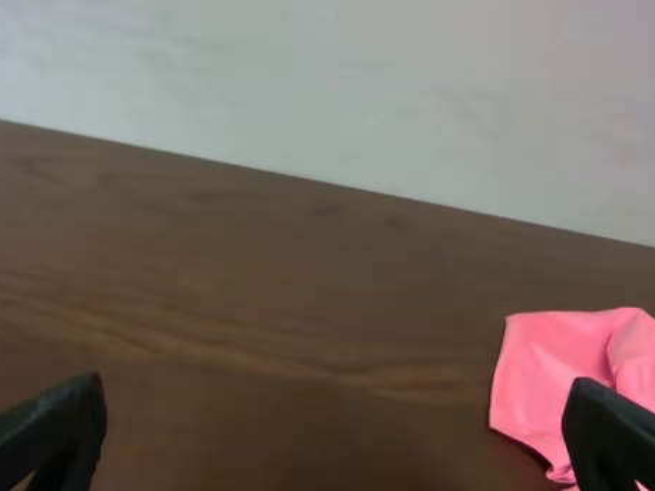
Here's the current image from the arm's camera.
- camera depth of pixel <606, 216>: 24.2 inches.
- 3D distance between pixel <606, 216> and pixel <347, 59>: 15.8 inches.
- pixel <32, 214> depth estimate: 16.8 inches.
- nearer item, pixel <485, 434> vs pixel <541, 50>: Pixel <485, 434>.
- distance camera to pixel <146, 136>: 23.4 inches.
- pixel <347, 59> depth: 21.0 inches.
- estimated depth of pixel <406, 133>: 22.6 inches.
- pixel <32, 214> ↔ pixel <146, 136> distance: 8.1 inches.
